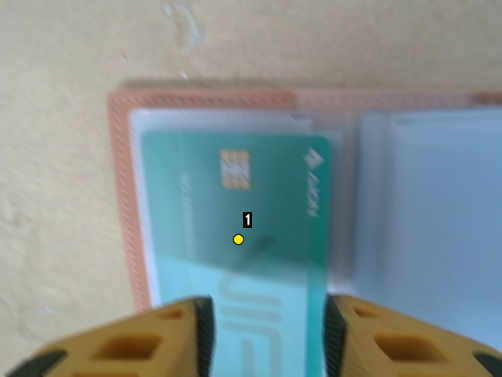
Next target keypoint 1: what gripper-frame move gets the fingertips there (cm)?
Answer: left: 1.0 cm; up: 0.9 cm; forward: 1.9 cm
